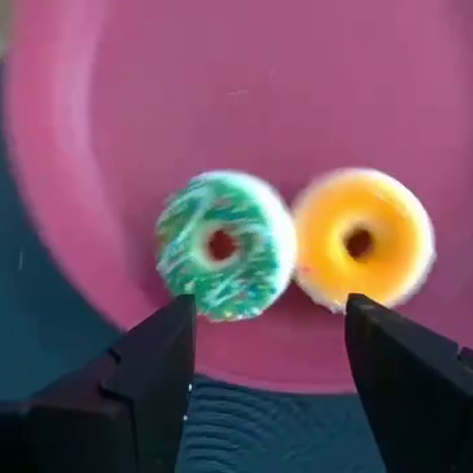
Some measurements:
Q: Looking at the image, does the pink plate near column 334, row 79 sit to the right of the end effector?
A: Yes.
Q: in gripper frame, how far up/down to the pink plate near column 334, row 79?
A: 2.2 inches up.
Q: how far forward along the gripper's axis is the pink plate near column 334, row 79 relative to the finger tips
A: Approx. 2.9 inches.
